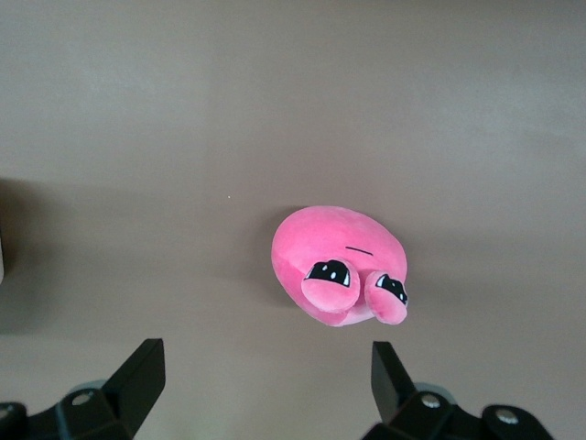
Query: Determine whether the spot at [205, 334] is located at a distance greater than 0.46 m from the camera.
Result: Yes
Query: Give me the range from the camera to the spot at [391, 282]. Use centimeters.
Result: Estimated at 39.2 cm.
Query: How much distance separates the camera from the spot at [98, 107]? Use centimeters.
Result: Its depth is about 50.8 cm.
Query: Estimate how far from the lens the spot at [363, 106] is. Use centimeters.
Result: Somewhere near 51.3 cm.
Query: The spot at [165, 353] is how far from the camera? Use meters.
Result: Looks like 0.588 m.
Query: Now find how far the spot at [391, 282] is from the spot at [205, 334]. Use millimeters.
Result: About 338 mm, straight-line.
